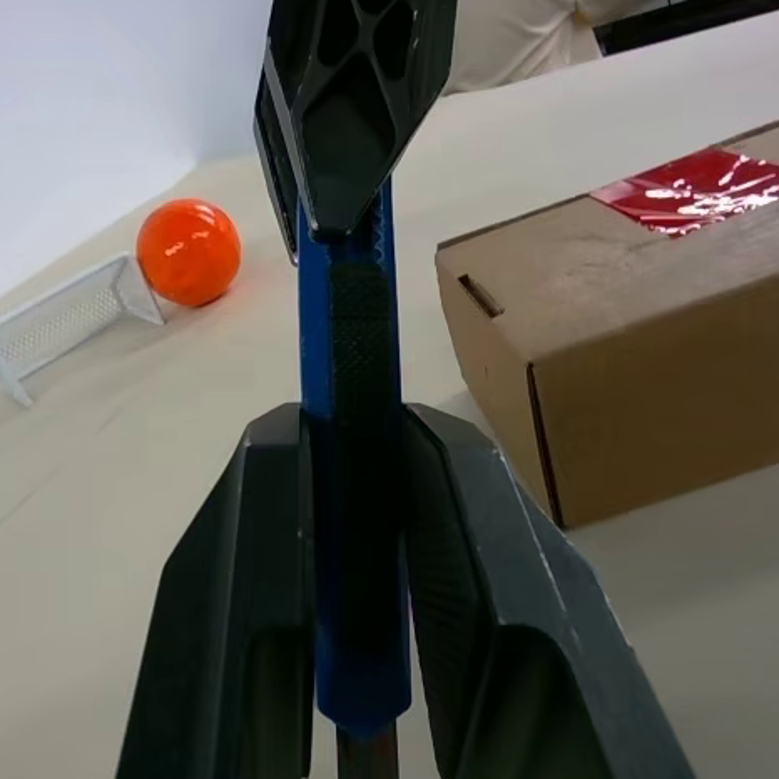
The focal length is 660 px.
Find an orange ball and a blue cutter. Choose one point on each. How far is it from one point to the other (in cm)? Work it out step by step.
Orange ball: at (188, 253), depth ≈ 42.1 cm
Blue cutter: at (345, 410), depth ≈ 8.5 cm
Difference across the image ≈ 12.0 cm
Depth difference = 42.1 - 8.5 = 33.6 cm
Distance = √(difference across the image² + depth difference²) = √(12.0² + 33.6²) = 35.7 cm
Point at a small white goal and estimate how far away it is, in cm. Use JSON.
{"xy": [71, 325], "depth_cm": 43.4}
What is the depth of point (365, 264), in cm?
9.2
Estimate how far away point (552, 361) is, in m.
0.165
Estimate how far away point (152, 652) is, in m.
0.060
